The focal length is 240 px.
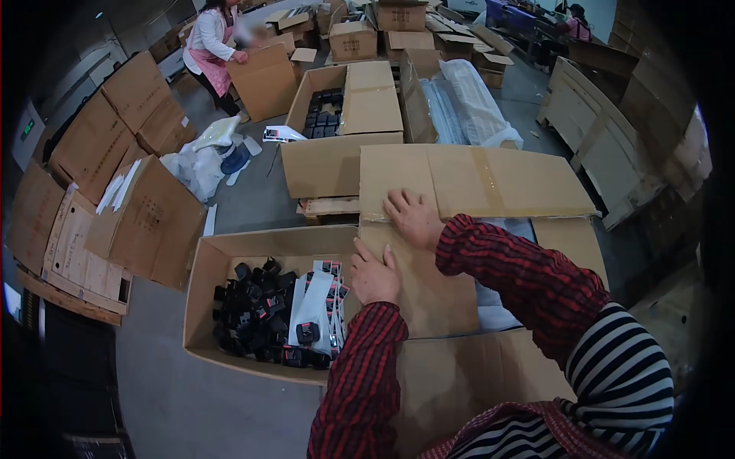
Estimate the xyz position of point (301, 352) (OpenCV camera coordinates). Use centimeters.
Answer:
(-22.0, 43.1, 76.0)

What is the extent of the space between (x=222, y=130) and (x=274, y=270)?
2.773 ft

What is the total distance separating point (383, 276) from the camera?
0.423 metres

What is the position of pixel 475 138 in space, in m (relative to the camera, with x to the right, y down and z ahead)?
(0.459, -0.386, 0.811)

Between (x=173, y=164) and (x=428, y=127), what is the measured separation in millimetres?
1433

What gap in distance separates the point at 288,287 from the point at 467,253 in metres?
0.755

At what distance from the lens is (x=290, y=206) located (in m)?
1.113

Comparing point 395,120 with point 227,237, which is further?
point 227,237

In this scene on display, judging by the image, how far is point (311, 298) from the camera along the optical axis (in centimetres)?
85.7

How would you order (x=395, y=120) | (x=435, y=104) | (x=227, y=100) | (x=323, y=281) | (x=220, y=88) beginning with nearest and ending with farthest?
(x=395, y=120), (x=323, y=281), (x=435, y=104), (x=220, y=88), (x=227, y=100)

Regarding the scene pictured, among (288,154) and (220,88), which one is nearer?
(288,154)

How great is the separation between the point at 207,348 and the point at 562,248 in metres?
1.286

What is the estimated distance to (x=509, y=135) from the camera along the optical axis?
674 mm

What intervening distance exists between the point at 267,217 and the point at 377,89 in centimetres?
79.6

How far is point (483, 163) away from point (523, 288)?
404mm

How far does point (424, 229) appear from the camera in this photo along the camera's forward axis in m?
0.415

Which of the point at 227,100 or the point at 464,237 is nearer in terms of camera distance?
the point at 464,237

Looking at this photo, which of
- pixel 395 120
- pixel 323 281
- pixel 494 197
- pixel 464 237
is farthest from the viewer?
pixel 323 281

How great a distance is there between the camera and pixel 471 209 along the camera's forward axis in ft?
1.560

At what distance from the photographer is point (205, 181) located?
1227 mm

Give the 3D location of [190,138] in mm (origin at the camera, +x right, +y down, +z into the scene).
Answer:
(-1471, -818, 1498)

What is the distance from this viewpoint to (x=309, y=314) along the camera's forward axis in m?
0.820

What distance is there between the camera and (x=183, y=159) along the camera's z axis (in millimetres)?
1111
